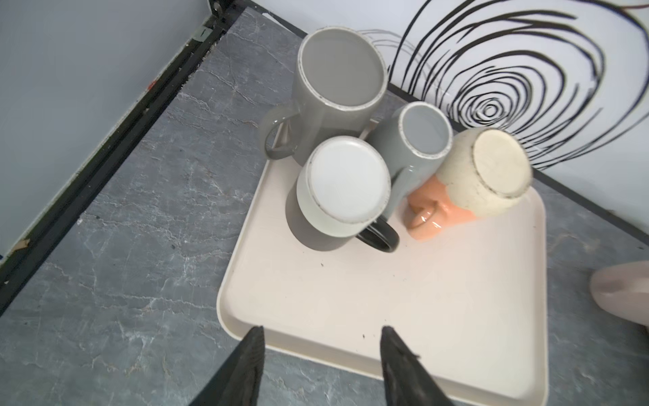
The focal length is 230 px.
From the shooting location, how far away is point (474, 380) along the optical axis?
257 mm

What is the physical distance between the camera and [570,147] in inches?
13.34

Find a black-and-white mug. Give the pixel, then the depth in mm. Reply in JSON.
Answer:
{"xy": [342, 190], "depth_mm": 170}

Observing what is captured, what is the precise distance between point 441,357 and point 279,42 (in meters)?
0.426

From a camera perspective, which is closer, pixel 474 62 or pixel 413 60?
pixel 474 62

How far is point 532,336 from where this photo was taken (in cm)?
28.2

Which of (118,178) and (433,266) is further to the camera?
(433,266)

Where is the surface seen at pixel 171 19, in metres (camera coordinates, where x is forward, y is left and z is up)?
(0.299, 0.199, 0.231)

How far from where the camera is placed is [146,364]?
20.6cm

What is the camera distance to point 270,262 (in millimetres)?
244

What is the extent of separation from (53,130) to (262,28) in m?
0.262

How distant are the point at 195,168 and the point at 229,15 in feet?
0.785

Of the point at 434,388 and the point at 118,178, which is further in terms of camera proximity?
the point at 118,178

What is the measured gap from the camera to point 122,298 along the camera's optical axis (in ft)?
0.701

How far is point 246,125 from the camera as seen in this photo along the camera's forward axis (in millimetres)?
278

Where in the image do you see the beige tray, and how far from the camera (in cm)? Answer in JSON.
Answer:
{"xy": [404, 298], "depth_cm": 26.4}

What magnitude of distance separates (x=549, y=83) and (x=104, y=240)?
0.537 metres

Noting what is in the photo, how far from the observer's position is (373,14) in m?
0.305

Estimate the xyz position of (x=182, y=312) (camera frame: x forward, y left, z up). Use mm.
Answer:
(220, 136, -96)
